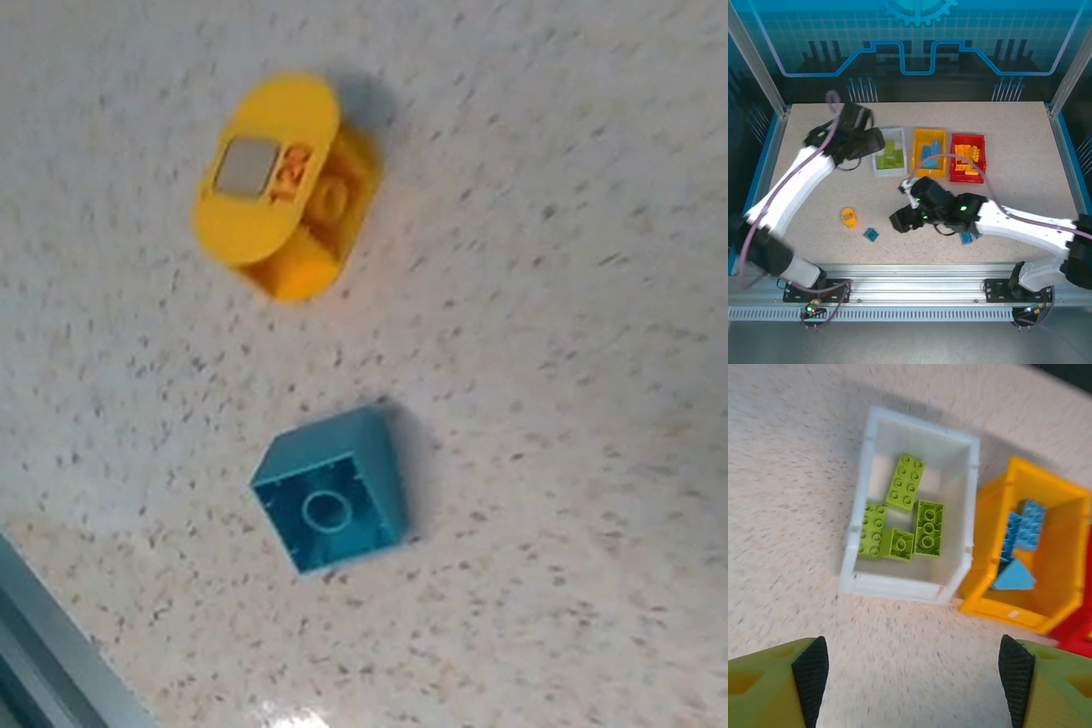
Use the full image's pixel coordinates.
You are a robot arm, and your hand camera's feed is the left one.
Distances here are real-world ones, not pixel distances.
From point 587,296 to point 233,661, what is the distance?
0.15m

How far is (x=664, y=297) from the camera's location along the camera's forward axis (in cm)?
26.6

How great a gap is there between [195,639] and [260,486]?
0.201 ft

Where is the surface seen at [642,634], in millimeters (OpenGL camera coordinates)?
(71, -69, -240)

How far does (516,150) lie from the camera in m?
0.30

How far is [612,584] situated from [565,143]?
0.13 m

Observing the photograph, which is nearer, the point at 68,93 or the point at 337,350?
the point at 337,350

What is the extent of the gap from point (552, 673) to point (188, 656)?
111 mm

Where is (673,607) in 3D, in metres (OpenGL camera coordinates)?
(0.079, -0.062, -0.239)

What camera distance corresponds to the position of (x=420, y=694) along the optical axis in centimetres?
26.0

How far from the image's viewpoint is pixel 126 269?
13.82 inches

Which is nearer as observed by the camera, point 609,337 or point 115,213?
point 609,337

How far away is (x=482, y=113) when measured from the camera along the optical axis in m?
0.31

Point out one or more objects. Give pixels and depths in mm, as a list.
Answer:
- small blue brick [327,489]: 263 mm

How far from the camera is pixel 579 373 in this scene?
0.27 m

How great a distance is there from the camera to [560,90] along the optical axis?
0.30 metres

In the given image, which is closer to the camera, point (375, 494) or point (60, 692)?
point (375, 494)

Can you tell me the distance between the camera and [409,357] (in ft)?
0.96
